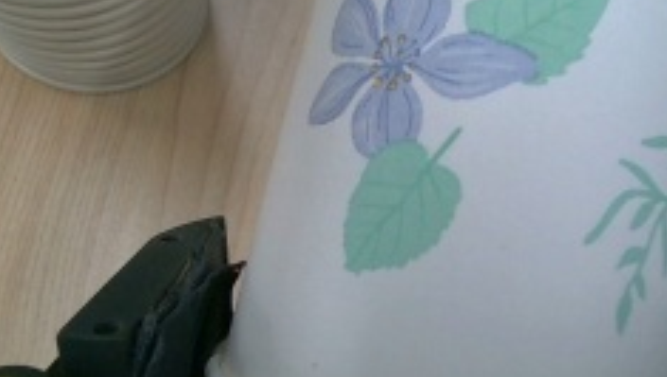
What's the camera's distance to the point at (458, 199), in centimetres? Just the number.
6.1
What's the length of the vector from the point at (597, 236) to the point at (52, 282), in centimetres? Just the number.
17.2
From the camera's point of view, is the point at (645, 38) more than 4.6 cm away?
Yes
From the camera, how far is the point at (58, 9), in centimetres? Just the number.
16.9
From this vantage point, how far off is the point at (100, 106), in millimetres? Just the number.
209
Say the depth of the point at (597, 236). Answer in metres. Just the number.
0.060
